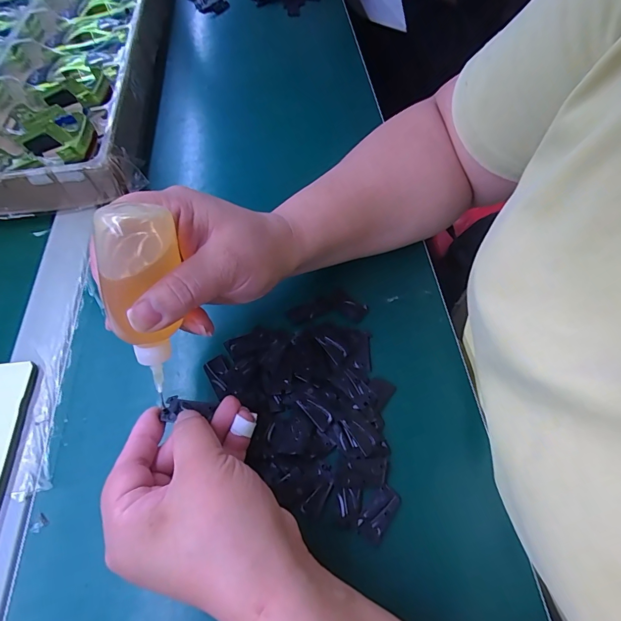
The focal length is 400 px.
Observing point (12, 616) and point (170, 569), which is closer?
point (170, 569)

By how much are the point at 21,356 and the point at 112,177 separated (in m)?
0.172

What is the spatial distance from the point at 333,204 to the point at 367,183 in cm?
3.3

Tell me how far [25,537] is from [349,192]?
30.6cm

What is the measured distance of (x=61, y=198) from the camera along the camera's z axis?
0.375 meters

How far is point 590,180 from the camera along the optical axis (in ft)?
0.638

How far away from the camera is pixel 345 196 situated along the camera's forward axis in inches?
11.26

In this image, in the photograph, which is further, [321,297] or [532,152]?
[321,297]

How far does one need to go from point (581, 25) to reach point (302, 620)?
1.031 ft

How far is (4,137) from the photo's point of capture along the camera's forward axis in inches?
16.42

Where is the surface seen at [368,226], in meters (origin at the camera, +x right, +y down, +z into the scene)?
(0.044, -0.064, 0.300)

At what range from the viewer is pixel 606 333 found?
0.175 metres

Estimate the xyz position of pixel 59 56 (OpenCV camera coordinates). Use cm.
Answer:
(-30.5, -30.8, 48.3)

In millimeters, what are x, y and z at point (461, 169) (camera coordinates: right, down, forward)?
(119, -111, 315)

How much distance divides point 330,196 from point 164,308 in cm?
14.2

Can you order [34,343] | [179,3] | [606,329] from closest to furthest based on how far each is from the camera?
1. [606,329]
2. [34,343]
3. [179,3]

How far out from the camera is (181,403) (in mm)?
258

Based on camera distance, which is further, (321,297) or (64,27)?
(64,27)

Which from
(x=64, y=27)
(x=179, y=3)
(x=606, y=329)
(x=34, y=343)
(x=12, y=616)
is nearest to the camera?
(x=606, y=329)

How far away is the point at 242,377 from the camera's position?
28.8 cm

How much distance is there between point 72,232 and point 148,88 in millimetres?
220

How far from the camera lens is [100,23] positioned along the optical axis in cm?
51.6

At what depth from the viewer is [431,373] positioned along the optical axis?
29.5cm
